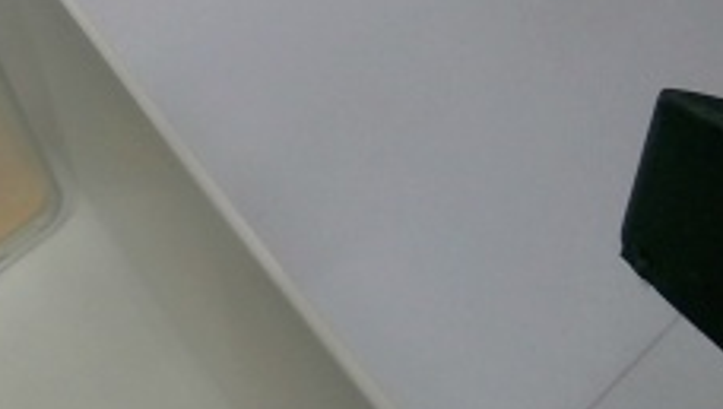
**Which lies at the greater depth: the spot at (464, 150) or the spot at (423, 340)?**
The spot at (464, 150)

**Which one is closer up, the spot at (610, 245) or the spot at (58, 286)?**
The spot at (58, 286)

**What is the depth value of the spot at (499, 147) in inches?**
~11.4 inches

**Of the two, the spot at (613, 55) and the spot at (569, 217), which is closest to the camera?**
The spot at (569, 217)

